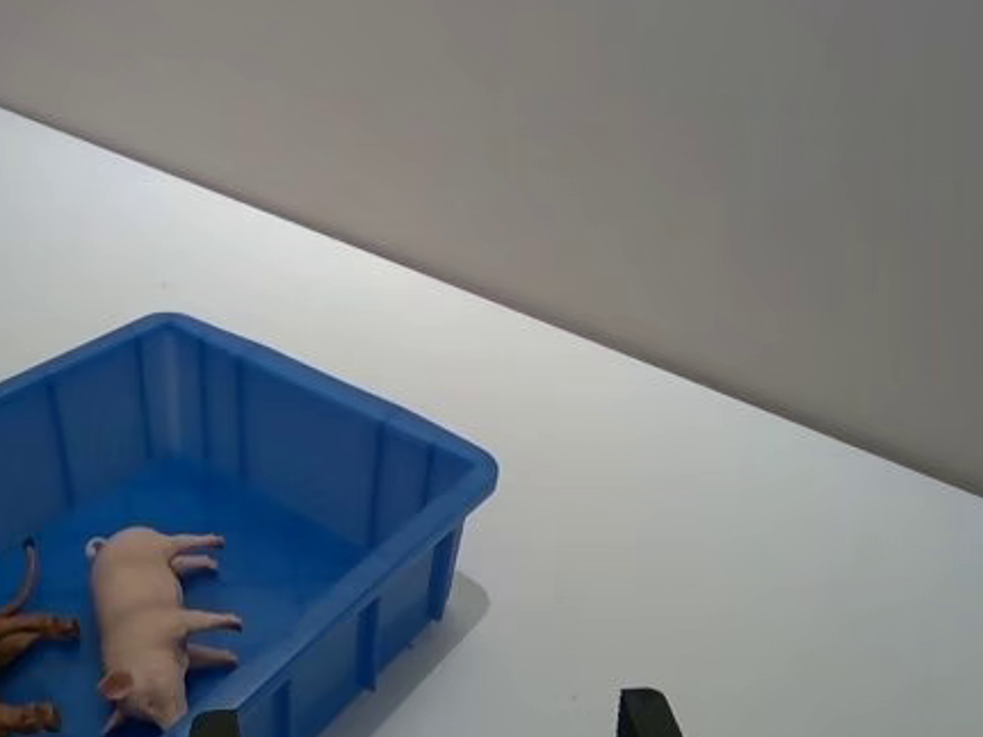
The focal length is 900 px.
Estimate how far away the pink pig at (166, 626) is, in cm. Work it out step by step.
Real span: about 4.9 cm
Endpoints: (101, 632), (239, 620)
Apparent span = sqrt((239 - 101)^2 + (632 - 620)^2) = 139 px
Distance = focal length * real span / apparent span = 900 * 4.9 / 139 = 31.7 cm
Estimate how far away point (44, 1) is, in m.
0.755
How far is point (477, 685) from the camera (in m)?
0.348
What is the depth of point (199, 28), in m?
0.665
